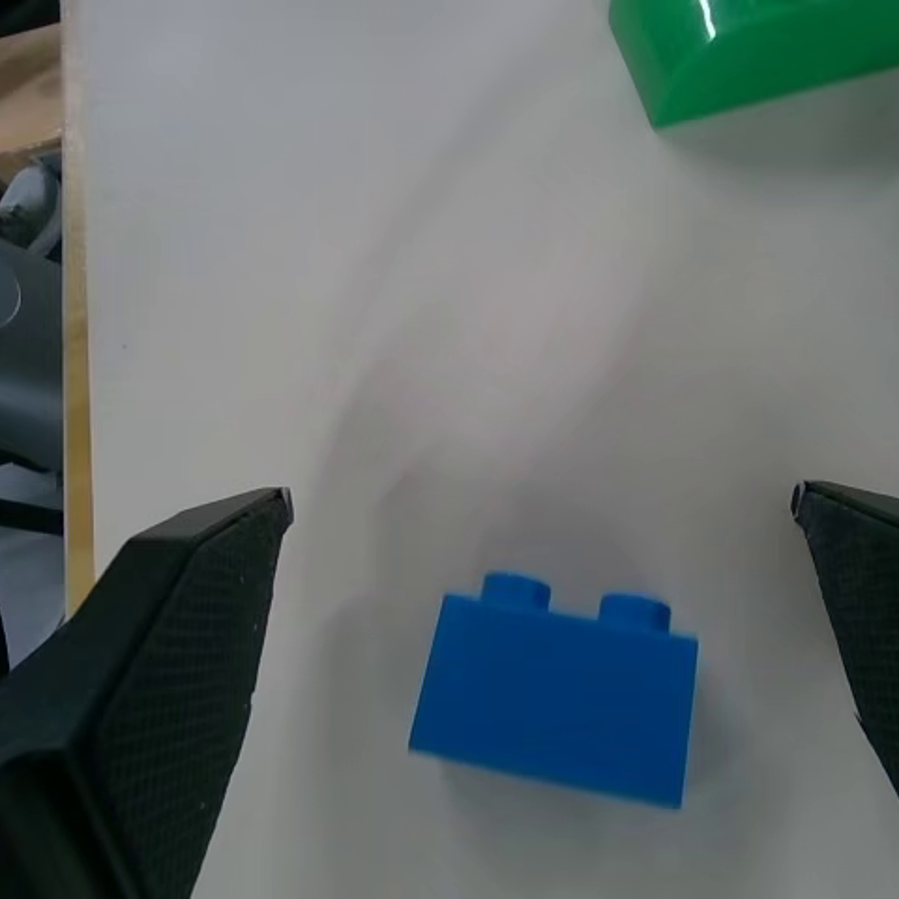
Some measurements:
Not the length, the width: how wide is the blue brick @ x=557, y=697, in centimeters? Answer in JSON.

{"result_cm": 1.9}

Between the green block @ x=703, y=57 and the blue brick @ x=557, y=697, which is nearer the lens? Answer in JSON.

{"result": "blue brick"}

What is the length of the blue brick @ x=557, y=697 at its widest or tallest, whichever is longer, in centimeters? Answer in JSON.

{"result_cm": 3.2}

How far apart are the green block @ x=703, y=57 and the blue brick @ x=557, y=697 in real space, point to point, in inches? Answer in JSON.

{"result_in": 4.2}

